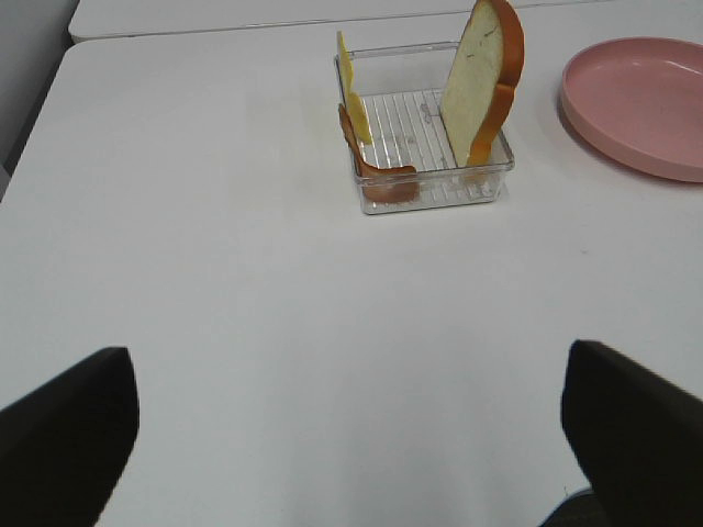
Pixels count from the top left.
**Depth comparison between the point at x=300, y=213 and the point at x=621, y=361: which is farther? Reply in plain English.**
Farther: the point at x=300, y=213

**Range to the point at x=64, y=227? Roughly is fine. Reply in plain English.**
19 in.

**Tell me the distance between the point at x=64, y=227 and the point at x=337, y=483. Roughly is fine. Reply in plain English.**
It comes to 13 in.

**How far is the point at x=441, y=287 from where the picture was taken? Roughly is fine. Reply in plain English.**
Approximately 17 in.

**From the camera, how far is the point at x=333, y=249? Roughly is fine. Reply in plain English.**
18 in, roughly.

